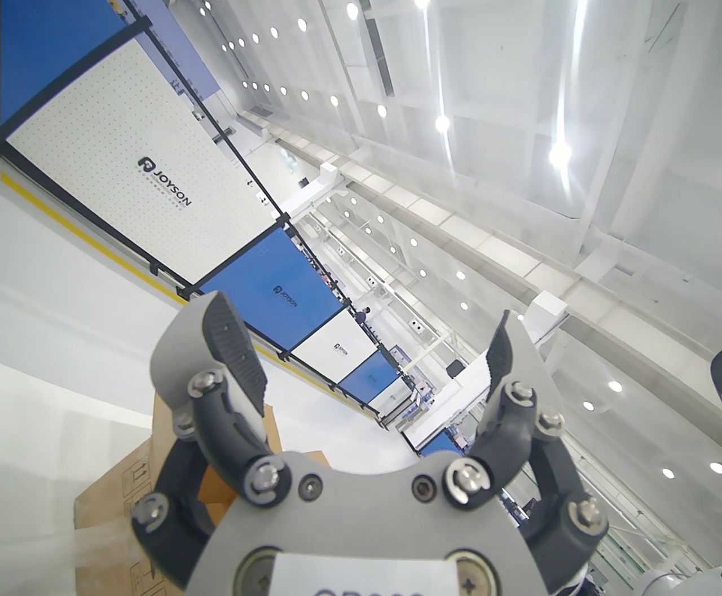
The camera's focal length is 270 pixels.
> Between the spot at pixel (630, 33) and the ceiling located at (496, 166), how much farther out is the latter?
443 cm.
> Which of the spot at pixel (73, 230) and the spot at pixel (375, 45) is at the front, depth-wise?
The spot at pixel (73, 230).
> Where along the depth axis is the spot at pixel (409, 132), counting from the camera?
1028 cm.
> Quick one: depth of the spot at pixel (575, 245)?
769 cm.
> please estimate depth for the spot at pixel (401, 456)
564 cm.
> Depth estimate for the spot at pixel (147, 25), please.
132 cm.
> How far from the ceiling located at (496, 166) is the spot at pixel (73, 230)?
985 cm.
